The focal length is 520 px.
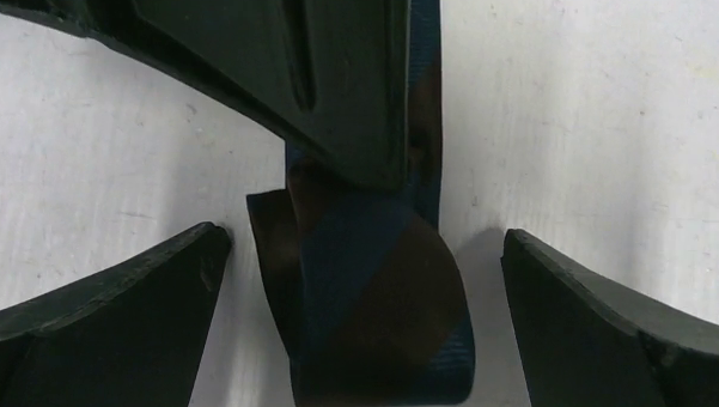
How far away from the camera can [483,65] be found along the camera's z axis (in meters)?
0.158

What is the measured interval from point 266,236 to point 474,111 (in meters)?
0.073

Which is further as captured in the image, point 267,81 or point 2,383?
point 267,81

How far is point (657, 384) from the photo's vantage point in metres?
0.065

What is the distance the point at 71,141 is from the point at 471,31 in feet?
0.418

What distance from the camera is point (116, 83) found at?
0.159 m

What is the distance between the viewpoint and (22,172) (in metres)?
0.158

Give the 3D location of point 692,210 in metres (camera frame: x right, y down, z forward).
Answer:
(0.102, 0.002, 0.154)

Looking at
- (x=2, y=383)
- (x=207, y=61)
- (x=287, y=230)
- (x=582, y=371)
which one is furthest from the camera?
(x=287, y=230)

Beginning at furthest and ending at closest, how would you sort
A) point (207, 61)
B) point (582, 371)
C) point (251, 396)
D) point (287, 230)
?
point (251, 396) → point (287, 230) → point (207, 61) → point (582, 371)

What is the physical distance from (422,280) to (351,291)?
0.054 ft

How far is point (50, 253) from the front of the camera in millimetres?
156

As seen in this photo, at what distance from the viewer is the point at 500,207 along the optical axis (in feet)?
0.509

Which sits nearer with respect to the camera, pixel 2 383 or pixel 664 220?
pixel 2 383

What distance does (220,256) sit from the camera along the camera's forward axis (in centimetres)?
15.0

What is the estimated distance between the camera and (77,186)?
0.157 meters

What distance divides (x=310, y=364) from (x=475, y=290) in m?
0.060

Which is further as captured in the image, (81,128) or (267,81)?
(81,128)

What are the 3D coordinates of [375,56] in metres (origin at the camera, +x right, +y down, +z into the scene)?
(0.003, -0.031, 0.107)

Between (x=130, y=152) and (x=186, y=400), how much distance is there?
0.075 metres

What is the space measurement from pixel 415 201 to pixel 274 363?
6.2 cm

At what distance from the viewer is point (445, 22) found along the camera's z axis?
159mm

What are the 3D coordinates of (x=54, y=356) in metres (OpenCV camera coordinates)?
(-0.044, 0.022, 0.076)
